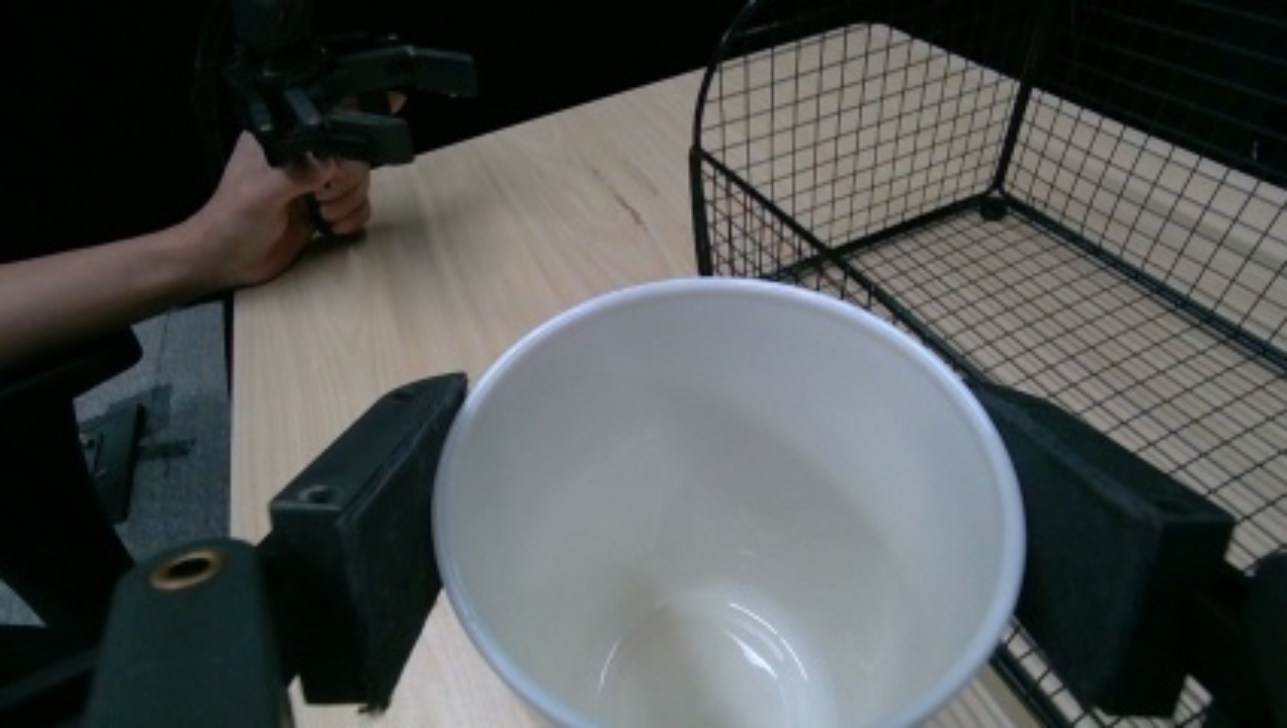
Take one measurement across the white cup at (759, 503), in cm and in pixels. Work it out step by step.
Real size ≈ 6.6 cm
Endpoints: (435, 503), (1021, 503)
Size in pixels = 1021 − 435 = 586 px
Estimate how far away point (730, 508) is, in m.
0.110
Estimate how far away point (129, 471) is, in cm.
120.4
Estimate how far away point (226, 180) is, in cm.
38.8
